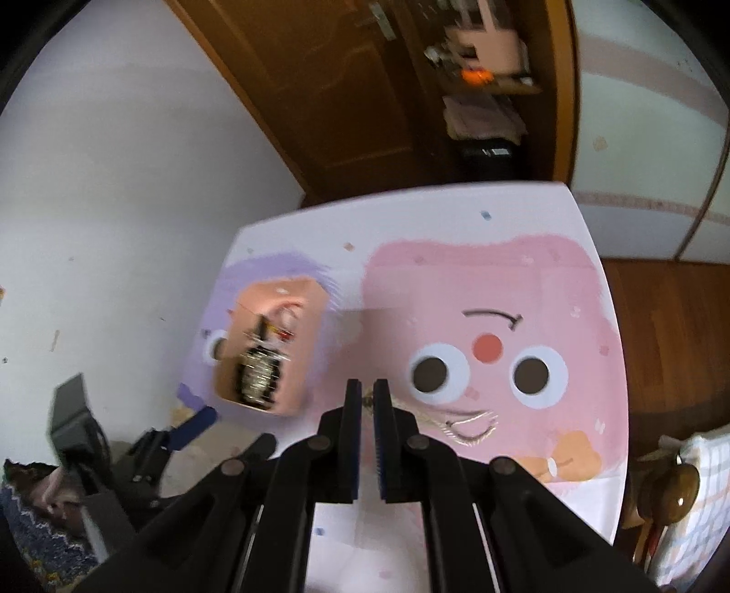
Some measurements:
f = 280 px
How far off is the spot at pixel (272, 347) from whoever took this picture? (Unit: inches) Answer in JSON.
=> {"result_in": 14.2}
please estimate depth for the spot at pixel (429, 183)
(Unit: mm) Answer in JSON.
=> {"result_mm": 1467}
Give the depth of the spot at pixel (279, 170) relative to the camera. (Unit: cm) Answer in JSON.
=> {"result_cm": 137.7}
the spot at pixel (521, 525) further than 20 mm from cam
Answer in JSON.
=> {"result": true}
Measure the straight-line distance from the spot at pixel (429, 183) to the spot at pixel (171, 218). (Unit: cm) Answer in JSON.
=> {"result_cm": 133.6}
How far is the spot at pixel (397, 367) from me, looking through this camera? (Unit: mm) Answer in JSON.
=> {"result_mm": 311}
